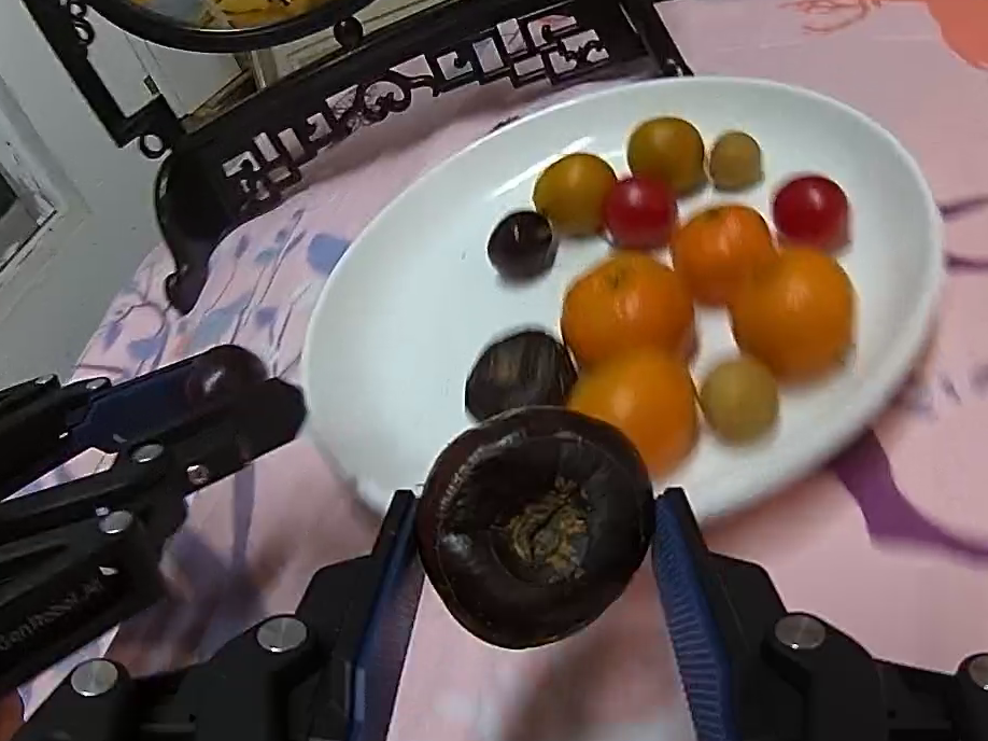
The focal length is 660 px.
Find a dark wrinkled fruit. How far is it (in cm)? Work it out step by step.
Location: (538, 504)
Opposite edges: (435, 589), (637, 454)
Size in the image = √((637 − 435)² + (589 − 454)²) = 243 px
Actual size ≈ 4.3 cm
Depth = focal length × actual size ÷ size in the image = 660 × 4.3 ÷ 243 = 11.7 cm
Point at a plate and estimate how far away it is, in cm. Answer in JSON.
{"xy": [412, 301], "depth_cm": 30.7}
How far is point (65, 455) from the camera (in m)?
0.155
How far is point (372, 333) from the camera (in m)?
0.288
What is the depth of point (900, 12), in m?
0.364
